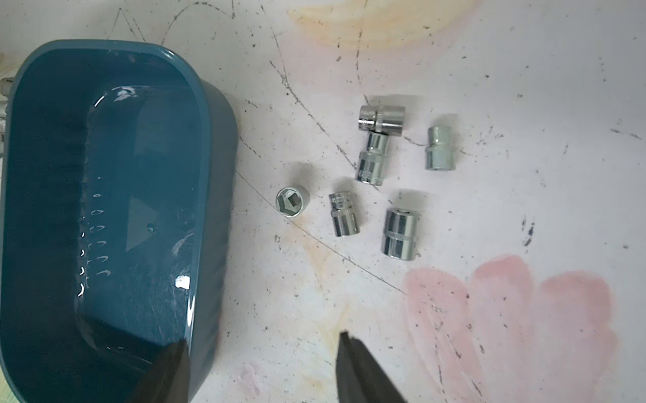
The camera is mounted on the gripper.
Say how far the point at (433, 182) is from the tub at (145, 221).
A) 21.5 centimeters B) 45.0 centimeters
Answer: A)
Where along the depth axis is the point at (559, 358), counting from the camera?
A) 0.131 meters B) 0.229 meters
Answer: B)
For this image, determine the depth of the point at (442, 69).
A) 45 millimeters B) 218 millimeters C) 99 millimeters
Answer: B)
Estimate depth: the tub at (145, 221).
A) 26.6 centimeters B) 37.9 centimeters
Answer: A)
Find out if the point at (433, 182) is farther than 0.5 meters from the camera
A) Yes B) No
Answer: B)
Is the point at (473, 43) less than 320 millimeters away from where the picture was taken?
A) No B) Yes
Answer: B)
